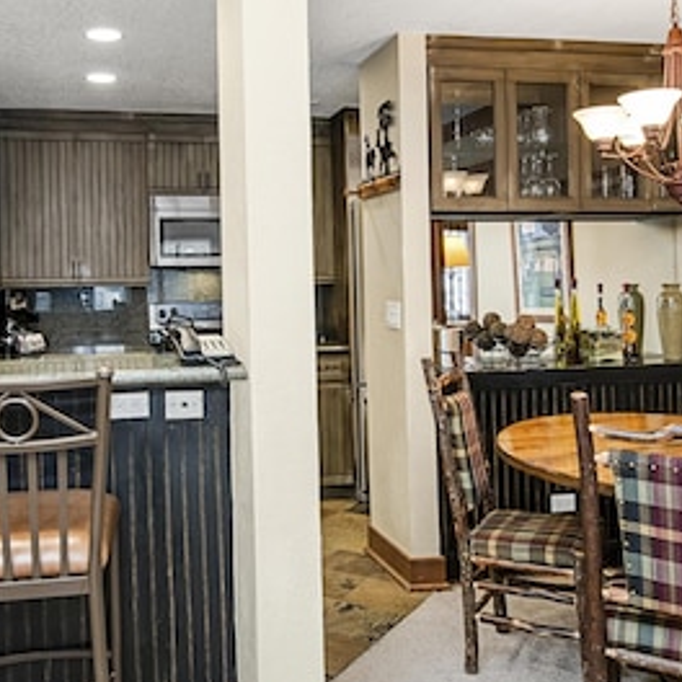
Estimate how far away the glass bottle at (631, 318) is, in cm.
431.6
